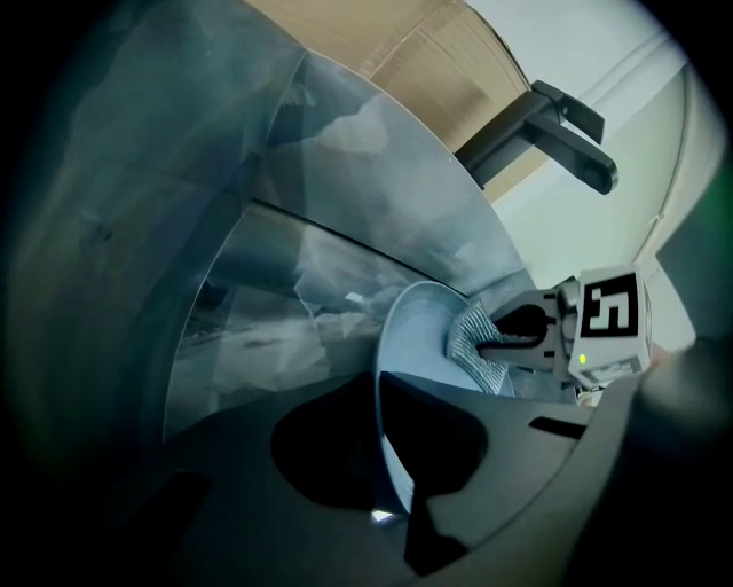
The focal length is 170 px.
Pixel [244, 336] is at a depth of 87 millimeters.
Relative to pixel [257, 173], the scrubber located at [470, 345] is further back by 81 millimeters.
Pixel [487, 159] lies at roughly 150 millimeters from the camera.
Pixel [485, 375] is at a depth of 187 millimeters.
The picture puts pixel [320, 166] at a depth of 120 millimeters.
